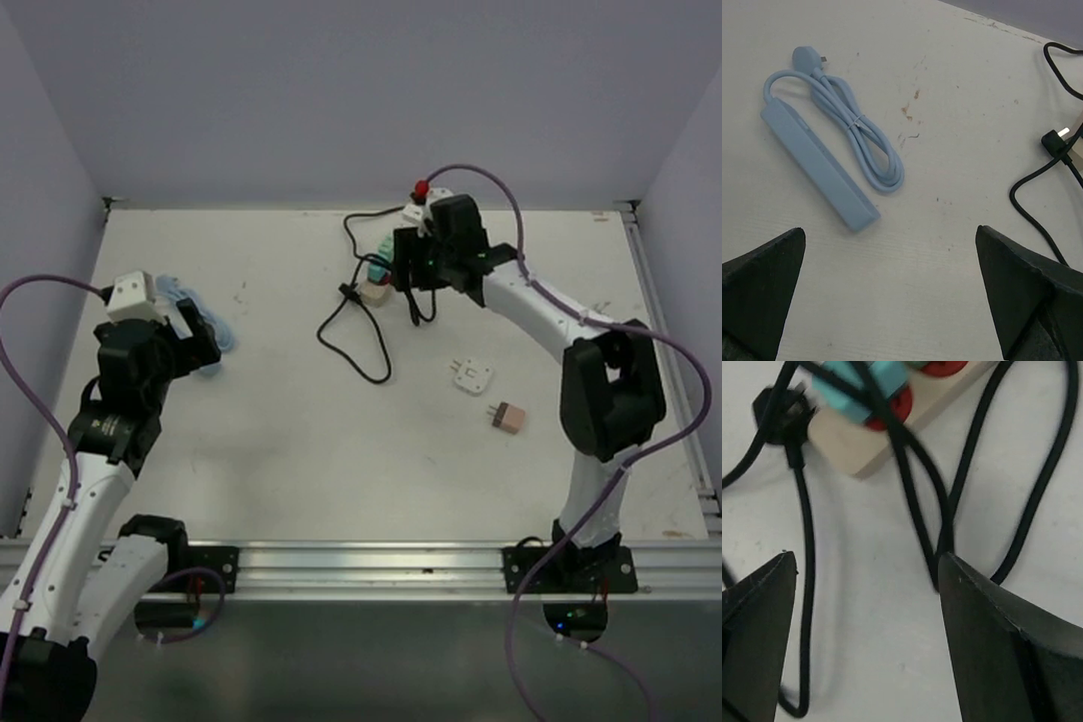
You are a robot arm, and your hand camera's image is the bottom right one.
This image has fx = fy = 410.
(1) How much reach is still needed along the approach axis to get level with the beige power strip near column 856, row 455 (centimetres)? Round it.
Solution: 10 centimetres
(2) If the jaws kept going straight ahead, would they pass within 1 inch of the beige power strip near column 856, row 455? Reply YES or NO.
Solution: NO
